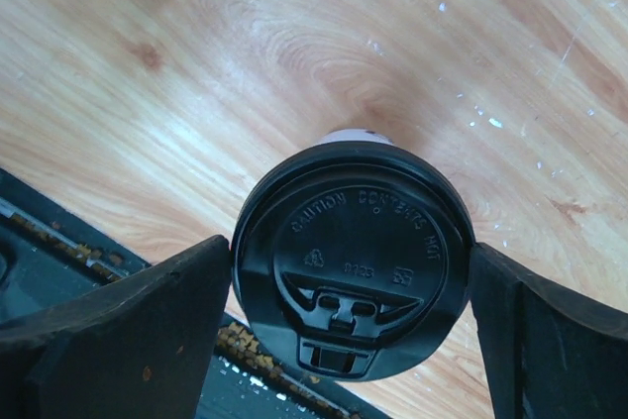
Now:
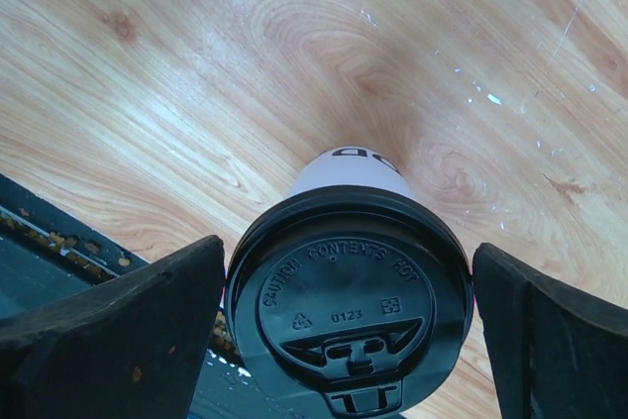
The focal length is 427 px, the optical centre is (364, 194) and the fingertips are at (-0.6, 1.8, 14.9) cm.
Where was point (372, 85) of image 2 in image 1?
[379, 110]
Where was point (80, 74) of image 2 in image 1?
[110, 100]
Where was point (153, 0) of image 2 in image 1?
[177, 33]
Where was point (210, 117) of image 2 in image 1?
[227, 139]
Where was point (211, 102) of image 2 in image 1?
[229, 125]
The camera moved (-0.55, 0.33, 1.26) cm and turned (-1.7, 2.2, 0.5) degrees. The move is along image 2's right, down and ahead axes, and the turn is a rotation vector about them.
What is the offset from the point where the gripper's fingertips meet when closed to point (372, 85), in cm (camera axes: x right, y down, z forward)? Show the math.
Match in image 1: (379, 110)
Lens distortion: small
With the camera's turn undone = (379, 110) rotated by (1.7, -2.2, -0.5) degrees = (362, 97)
Parallax in y = 97 - 85 = 12 px
Pixels from centre = 97 - 194 = -97 px
Depth = (focal length * move down - pixels from centre * move ahead) / parallax = (427 * 0.33 - (-97) * 1.26) / 12 = (140.91 - (-122.22)) / 12 = 263.13 / 12 = 21.9 cm
Right of the camera = (x - centre x) * depth / focal length = (372 - 364) * 21.9 / 427 = 0.4 cm
Down from the camera = (y - centre y) * depth / focal length = (85 - 194) * 21.9 / 427 = -5.6 cm
From the fingertips = (right, down, depth) - fingertips = (0.4, -5.6, 21.9) - (-0.6, 1.8, 14.9) = (1.0, -7.4, 7.0) cm
If I closed now, would that point be between the fingertips? no
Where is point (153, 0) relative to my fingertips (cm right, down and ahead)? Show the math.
Match in image 1: (177, 33)
Lens distortion: small
With the camera's turn undone = (177, 33) rotated by (1.7, -2.2, -0.5) degrees = (153, 17)
Parallax in y = 17 - 0 = 17 px
Pixels from centre = 17 - 194 = -177 px
Depth = (focal length * move down - pixels from centre * move ahead) / parallax = (427 * 0.33 - (-177) * 1.26) / 17 = (140.91 - (-223.02)) / 17 = 363.93 / 17 = 21.4 cm
Right of the camera: about -10.7 cm
Down from the camera: about -9.9 cm
From the fingertips = (right, down, depth) - fingertips = (-10.7, -9.9, 21.4) - (-0.6, 1.8, 14.9) = (-10.1, -11.7, 6.5) cm
If I closed now, would that point be between the fingertips? no
